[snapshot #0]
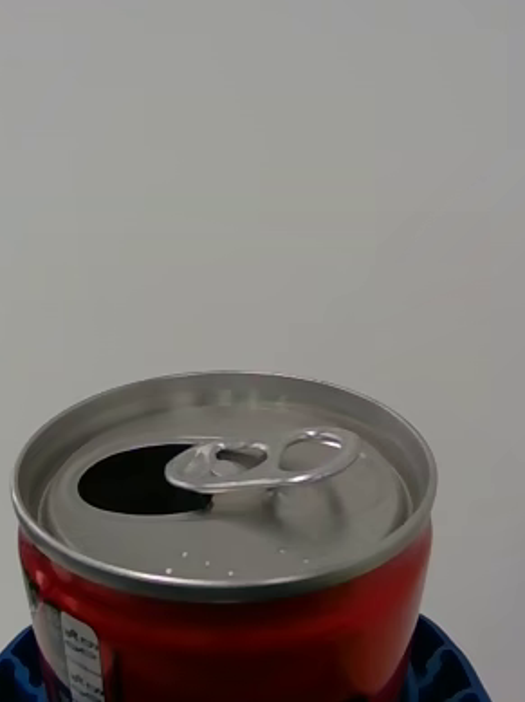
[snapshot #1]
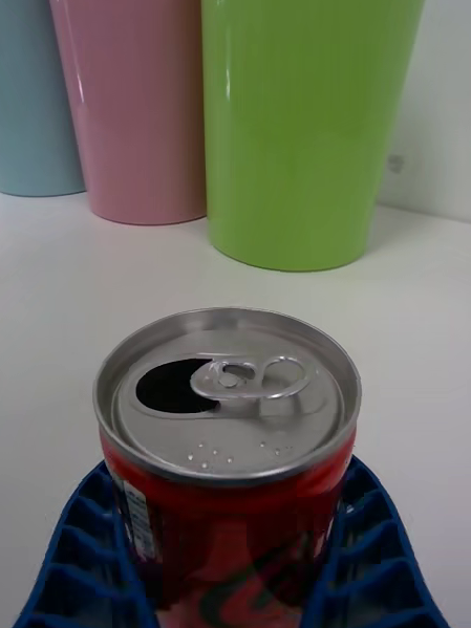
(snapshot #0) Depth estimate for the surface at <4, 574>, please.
about 52.7 cm

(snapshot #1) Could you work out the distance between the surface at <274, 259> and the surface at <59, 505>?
about 23.5 cm

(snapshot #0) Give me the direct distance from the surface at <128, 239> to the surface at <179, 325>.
about 5.7 cm

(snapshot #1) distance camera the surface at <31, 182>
about 46.3 cm

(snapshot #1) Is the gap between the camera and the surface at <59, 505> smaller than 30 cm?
yes

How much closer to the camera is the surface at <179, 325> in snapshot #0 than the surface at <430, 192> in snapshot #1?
8.3 cm

